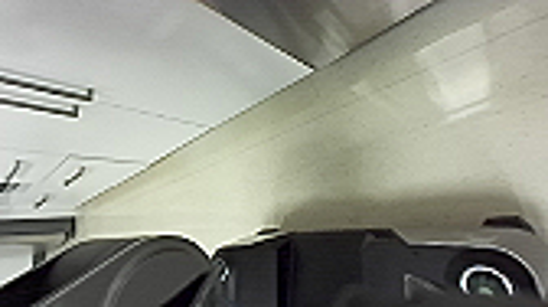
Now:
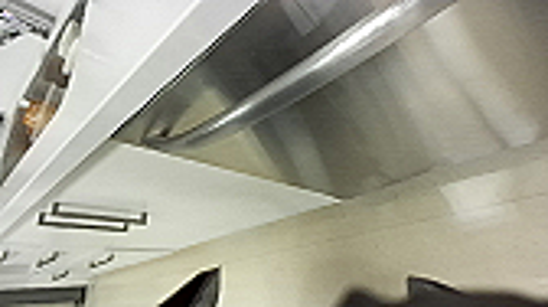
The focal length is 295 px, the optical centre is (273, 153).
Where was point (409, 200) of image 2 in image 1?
[386, 64]
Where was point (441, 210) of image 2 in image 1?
[421, 67]
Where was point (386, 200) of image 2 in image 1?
[362, 70]
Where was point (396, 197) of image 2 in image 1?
[372, 64]
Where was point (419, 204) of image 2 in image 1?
[397, 66]
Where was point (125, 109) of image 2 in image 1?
out of view
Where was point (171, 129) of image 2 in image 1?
out of view
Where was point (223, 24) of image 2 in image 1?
out of view
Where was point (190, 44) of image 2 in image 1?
out of view
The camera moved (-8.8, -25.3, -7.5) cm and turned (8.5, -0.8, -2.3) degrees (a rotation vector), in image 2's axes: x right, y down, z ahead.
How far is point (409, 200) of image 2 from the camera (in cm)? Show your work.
Same point in image 1: (386, 64)
Lens distortion: small
With the camera's turn undone = (386, 64) rotated by (-8.5, 0.8, 2.3) degrees = (390, 114)
Disparity in y = 114 - 200 = -86 px
Pixels from centre = 114 - 153 = -39 px
Depth = (focal length * move down - pixels from centre * move ahead) / disparity = (295 * (-25.3) - (-39) * (-7.5)) / (-86) = (-7463.5 - 292.5) / (-86) = -7756 / (-86) = 90.2 cm
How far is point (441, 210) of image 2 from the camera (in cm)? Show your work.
Same point in image 1: (421, 67)
Lens distortion: small
With the camera's turn undone = (421, 67) rotated by (-8.5, 0.8, 2.3) degrees = (424, 118)
Disparity in y = 118 - 210 = -92 px
Pixels from centre = 118 - 153 = -35 px
Depth = (focal length * move down - pixels from centre * move ahead) / disparity = (295 * (-25.3) - (-35) * (-7.5)) / (-92) = (-7463.5 - 262.5) / (-92) = -7726 / (-92) = 84.0 cm
